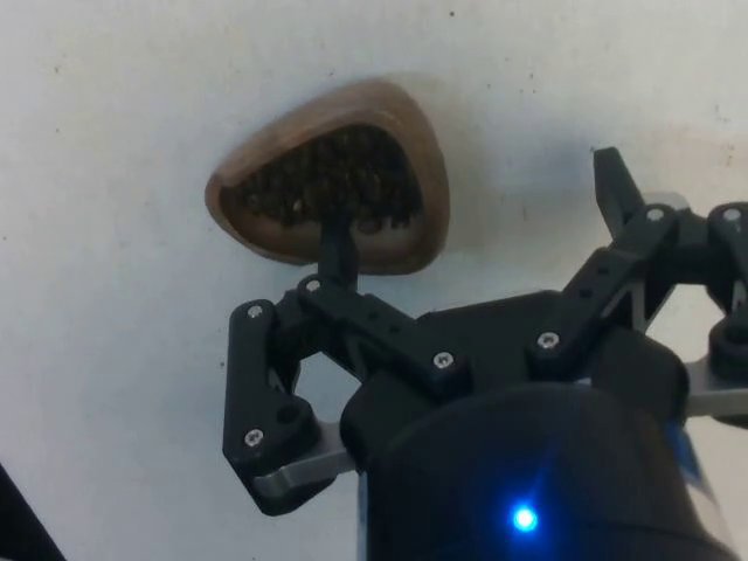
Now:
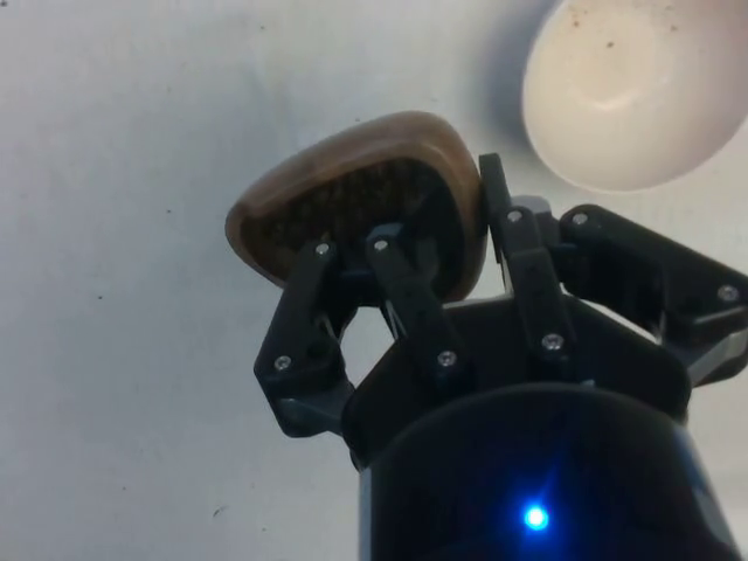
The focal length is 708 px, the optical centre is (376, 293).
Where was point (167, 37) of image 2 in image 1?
[297, 38]
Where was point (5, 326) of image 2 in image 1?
[105, 389]
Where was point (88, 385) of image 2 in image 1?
[203, 456]
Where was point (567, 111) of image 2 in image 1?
out of view
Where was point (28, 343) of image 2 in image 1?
[133, 408]
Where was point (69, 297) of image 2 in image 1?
[177, 363]
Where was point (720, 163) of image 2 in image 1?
out of view
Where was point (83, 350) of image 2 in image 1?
[196, 420]
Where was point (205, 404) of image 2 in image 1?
[342, 489]
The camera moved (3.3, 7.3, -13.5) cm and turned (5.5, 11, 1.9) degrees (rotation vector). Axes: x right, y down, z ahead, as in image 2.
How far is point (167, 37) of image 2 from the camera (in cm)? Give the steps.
In image 1: (297, 38)
Lens distortion: small
With the camera's turn undone = (297, 38) rotated by (-5.5, -11, -1.9) degrees = (152, 109)
Disparity in y = 109 - 37 = 72 px
Pixels from centre = 109 - 293 = -184 px
Depth = (focal length * move down - pixels from centre * move ahead) / disparity = (708 * 7.3 - (-184) * (-13.5)) / 72 = (5168.4 - 2484) / 72 = 2684.4 / 72 = 37.3 cm
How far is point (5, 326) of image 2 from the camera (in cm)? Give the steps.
In image 1: (105, 389)
Lens distortion: small
With the camera's turn undone = (105, 389) rotated by (-5.5, -11, -1.9) degrees = (-68, 486)
Disparity in y = 486 - 326 = 160 px
Pixels from centre = 486 - 293 = 193 px
Depth = (focal length * move down - pixels from centre * move ahead) / disparity = (708 * 7.3 - 193 * (-13.5)) / 160 = (5168.4 - (-2605.5)) / 160 = 7773.9 / 160 = 48.6 cm
